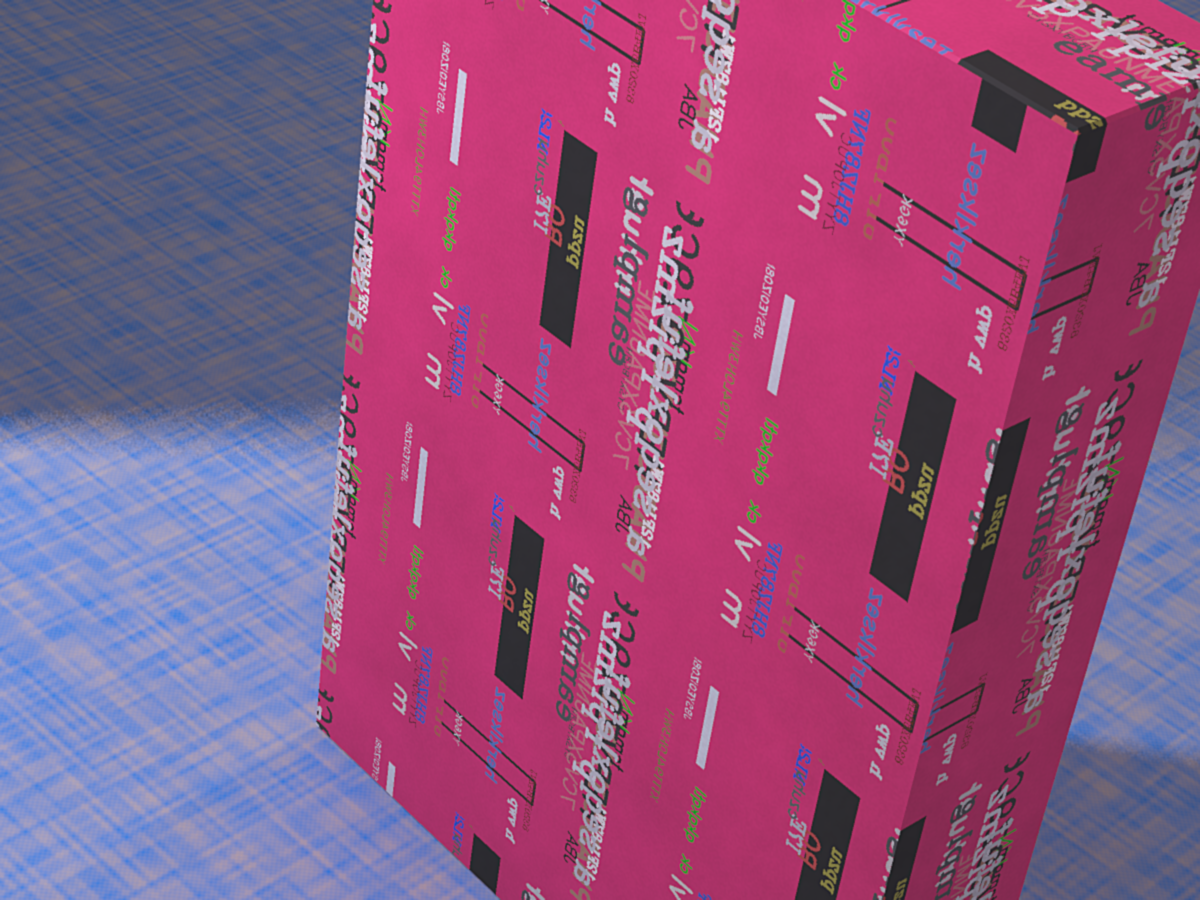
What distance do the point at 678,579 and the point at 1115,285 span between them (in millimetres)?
134

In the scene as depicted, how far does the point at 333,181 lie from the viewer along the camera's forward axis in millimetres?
975

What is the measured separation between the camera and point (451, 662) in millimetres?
683

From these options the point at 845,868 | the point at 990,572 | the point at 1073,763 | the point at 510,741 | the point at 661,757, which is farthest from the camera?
the point at 1073,763

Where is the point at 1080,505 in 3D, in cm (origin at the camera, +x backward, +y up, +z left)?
(-54.8, -1.1, -9.6)

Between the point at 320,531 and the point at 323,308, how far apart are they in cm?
11.9

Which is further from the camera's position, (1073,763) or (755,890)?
(1073,763)

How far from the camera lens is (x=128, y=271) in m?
0.914

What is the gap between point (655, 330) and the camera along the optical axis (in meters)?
0.579

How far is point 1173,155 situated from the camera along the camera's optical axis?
19.65 inches

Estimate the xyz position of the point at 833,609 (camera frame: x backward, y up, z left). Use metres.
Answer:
(-0.564, -0.033, -0.048)

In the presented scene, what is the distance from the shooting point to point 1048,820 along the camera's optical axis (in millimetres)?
752

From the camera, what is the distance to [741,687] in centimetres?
59.6

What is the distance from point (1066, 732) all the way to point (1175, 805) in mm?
176

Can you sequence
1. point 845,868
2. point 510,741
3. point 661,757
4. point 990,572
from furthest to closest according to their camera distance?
point 510,741, point 661,757, point 845,868, point 990,572

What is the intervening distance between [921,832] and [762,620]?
2.18 inches

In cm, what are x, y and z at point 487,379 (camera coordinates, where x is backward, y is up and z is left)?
(-63.2, 1.6, 2.6)

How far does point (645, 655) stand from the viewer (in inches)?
24.39

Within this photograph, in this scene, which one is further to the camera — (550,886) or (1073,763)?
(1073,763)

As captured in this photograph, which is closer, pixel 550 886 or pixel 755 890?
pixel 755 890

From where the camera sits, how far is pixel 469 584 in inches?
26.20

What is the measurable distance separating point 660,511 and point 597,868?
110 mm

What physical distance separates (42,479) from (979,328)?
15.48 inches
